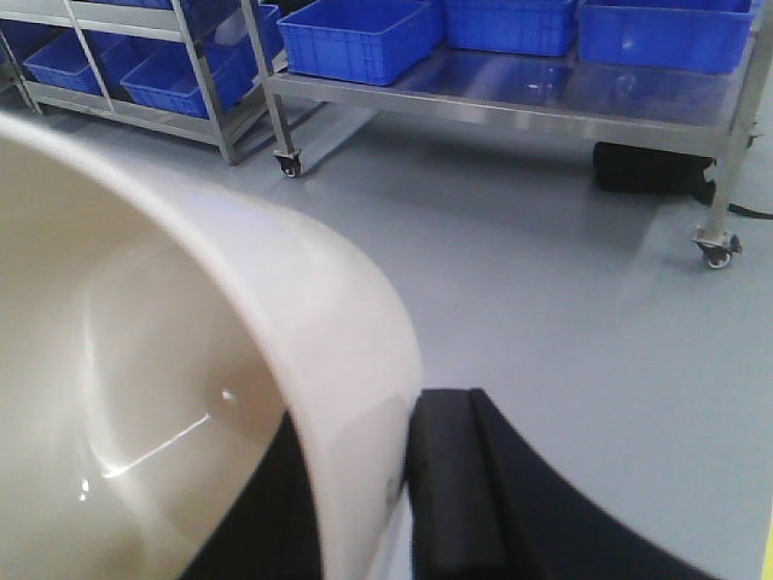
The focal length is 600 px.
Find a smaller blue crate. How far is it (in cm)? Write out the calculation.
Position in the image: (360, 41)
Opposite edges: (285, 42), (430, 42)
Size in pixels = 430 − 285 = 145 px
Physical size ≈ 46.9 cm
Depth = focal length × physical size / size in pixels = 600 × 46.9 / 145 = 194.1 cm
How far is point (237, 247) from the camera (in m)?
0.104
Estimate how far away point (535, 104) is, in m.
1.594
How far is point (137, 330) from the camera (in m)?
0.174
